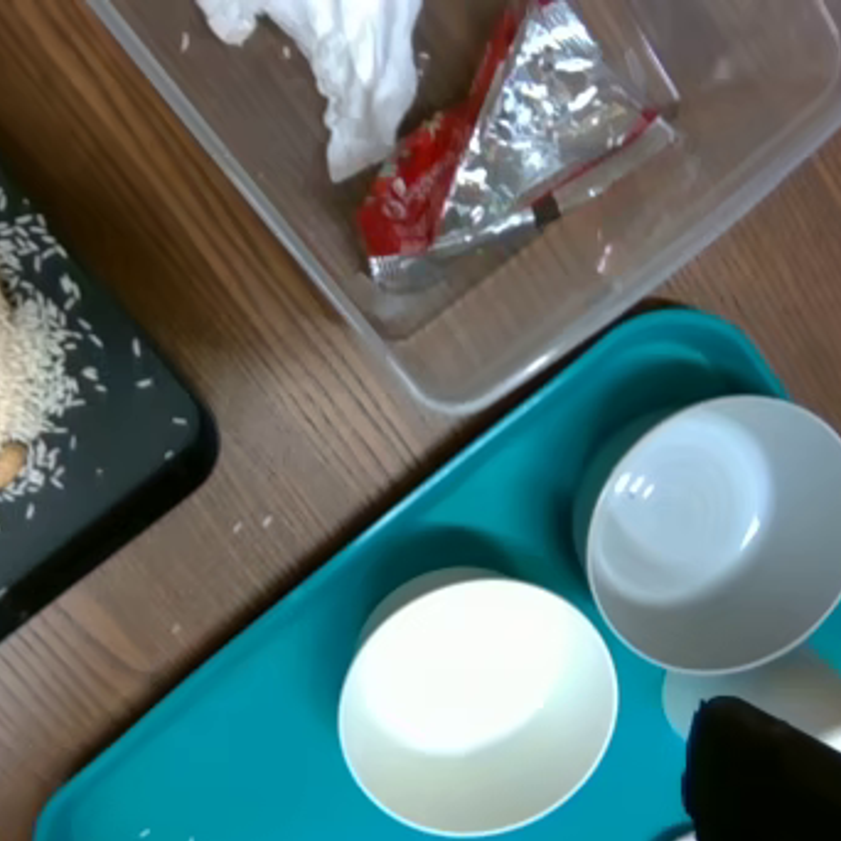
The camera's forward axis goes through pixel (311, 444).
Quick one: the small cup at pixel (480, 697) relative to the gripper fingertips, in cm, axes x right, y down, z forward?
(8.2, 8.6, 28.4)

